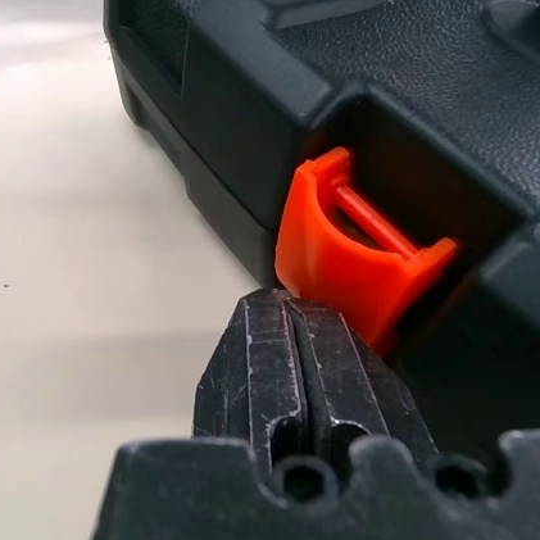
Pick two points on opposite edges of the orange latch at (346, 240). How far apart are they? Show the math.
True size ≈ 2.9 cm
Edge pixels: (287, 198), (423, 295)
Apparent size = √((423 - 287)² + (295 - 198)²) = 167 px
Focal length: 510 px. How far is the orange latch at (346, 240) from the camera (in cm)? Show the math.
Distance = focal length · true size / apparent size = 510 · 2.9 / 167 = 8.9 cm
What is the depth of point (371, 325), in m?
0.086
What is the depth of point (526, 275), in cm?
7.3
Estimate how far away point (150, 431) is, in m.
0.102
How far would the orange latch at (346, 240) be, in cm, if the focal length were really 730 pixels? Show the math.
Distance = focal length · true size / apparent size = 730 · 2.9 / 167 = 12.7 cm
